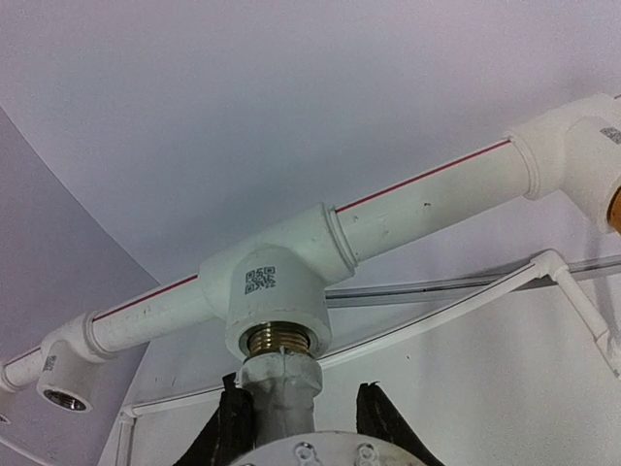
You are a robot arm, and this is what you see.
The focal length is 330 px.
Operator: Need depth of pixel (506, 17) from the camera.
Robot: 24.2 cm
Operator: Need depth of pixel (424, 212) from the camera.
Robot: 12.2 cm
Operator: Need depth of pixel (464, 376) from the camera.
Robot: 40.8 cm
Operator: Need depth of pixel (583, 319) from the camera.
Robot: 35.3 cm
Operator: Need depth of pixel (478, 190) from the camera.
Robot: 11.9 cm
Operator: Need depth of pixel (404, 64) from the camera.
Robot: 31.6 cm
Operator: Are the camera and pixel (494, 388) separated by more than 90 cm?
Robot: no
